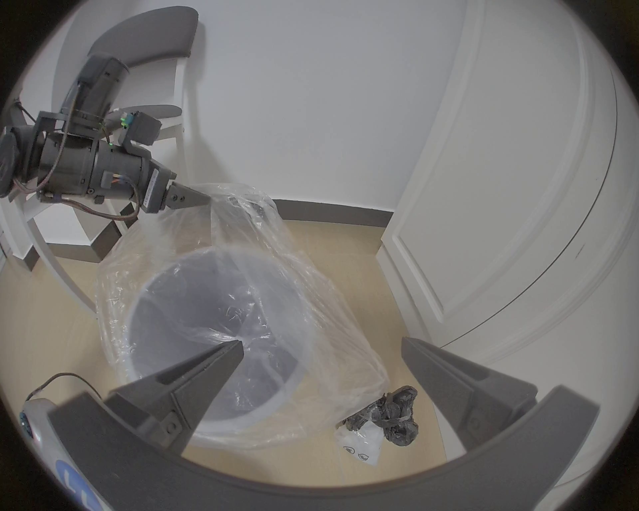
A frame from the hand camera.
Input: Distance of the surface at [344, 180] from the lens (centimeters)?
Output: Relative to the camera, the surface at [344, 180] sits at a depth of 64.1 centimeters.
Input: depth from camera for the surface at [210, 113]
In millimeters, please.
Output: The estimated depth of the surface at [210, 113] from the camera is 388 millimeters.
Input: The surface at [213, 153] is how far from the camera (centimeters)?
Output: The surface at [213, 153] lies at roughly 48.5 centimeters from the camera.
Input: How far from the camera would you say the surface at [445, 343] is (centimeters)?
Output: Relative to the camera, the surface at [445, 343] sits at a depth of 30.5 centimeters.
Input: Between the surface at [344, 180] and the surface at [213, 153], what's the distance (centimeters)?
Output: From the surface at [344, 180] to the surface at [213, 153] it is 49.5 centimeters.
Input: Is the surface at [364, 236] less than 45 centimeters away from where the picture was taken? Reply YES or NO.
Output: NO
